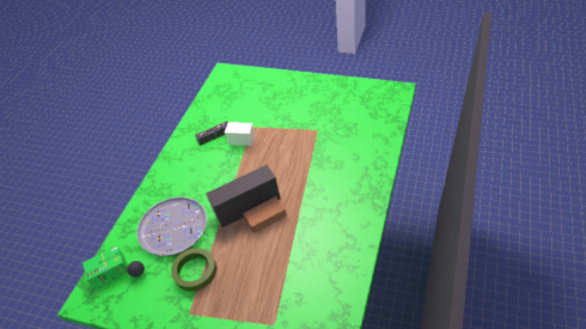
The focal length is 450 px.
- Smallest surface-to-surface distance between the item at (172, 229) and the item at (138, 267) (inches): 1.3
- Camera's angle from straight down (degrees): 43
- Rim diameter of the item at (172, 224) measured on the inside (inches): 6.9
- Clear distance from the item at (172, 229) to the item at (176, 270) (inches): 0.5
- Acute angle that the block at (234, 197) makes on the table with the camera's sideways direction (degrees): 28
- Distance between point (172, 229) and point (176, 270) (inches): 5.7
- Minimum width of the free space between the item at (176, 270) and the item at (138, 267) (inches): 2.7
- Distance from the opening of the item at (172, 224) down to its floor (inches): 0.4
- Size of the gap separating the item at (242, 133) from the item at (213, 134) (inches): 0.5
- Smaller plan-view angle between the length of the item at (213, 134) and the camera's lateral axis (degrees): 28
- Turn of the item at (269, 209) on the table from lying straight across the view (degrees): 30
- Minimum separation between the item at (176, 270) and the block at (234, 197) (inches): 3.2
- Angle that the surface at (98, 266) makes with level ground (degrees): 1
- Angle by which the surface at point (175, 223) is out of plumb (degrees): 90
